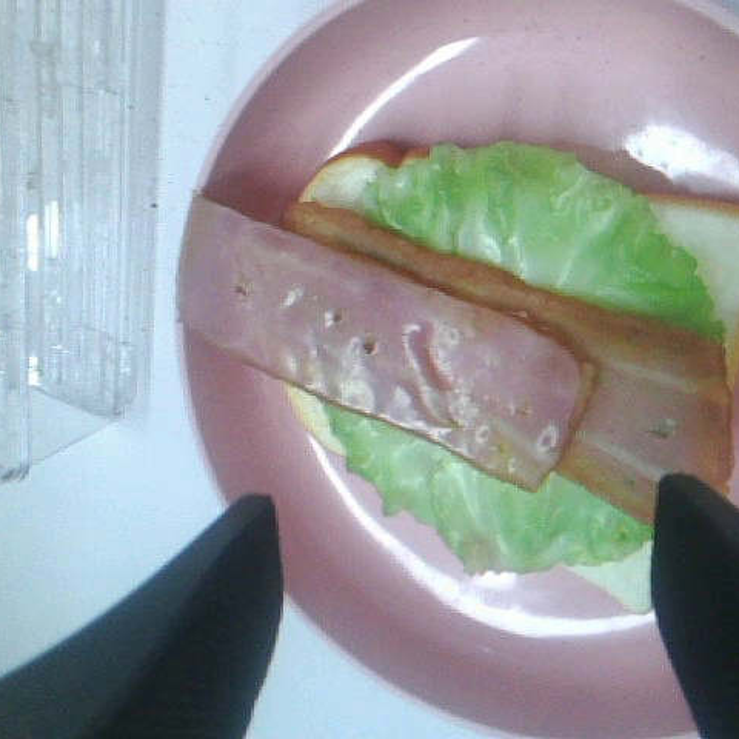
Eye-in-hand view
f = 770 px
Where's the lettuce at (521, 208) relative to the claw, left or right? right
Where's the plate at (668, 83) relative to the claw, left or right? right
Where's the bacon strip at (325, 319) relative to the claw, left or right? left
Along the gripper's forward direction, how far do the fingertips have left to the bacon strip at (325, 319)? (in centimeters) approximately 10.0 cm
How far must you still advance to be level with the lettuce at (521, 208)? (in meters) approximately 0.086 m
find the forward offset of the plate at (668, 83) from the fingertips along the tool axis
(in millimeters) approximately 96 mm
